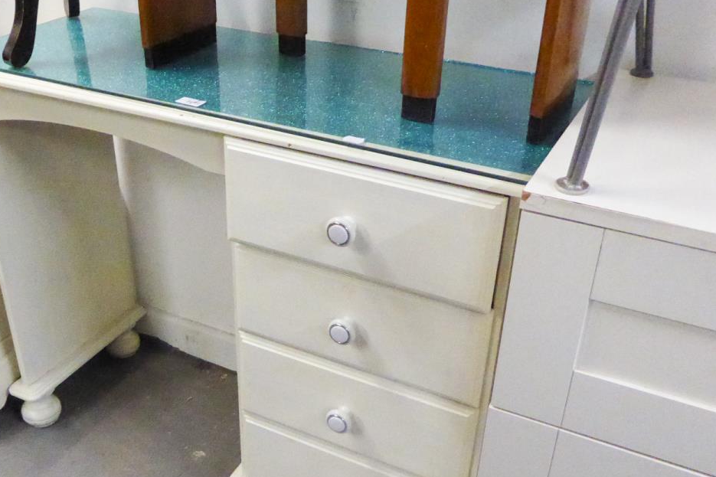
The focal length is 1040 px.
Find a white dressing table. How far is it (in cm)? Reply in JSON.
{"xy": [300, 258], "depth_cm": 152.8}
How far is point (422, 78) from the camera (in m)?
1.44
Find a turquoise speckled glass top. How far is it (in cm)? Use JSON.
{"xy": [295, 92], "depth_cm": 159.4}
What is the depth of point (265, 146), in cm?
147.4
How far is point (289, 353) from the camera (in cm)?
165.1
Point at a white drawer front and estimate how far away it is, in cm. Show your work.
Location: (372, 221)
Endpoints: (227, 182), (498, 258)
Apparent span = √((498 - 227)² + (258 - 182)²) = 281 px
True span ≈ 38.3 cm
Distance = focal length × true span / apparent span = 1040 × 38.3 / 281 = 141.8 cm
